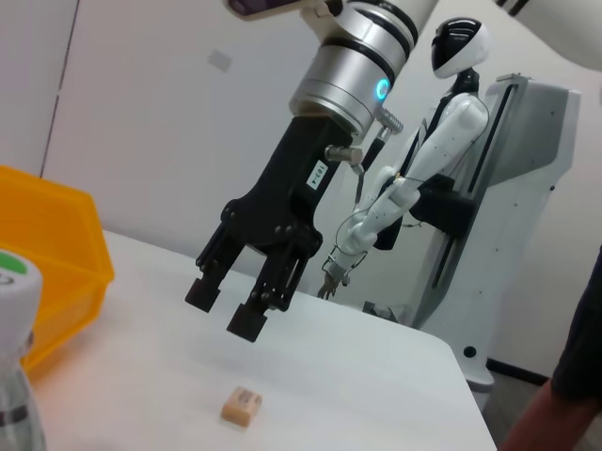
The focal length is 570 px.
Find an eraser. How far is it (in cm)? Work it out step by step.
Location: (241, 406)
Edges: (232, 423), (249, 390)
Size in the image = sqrt((249 - 232)**2 + (423 - 390)**2) = 37 px
Real size ~ 2.8 cm
Depth = focal length * real size / size in the image = 570 * 2.8 / 37 = 43.1 cm
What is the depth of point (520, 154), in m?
1.897
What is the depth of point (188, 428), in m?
0.407
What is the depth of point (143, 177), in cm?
79.3
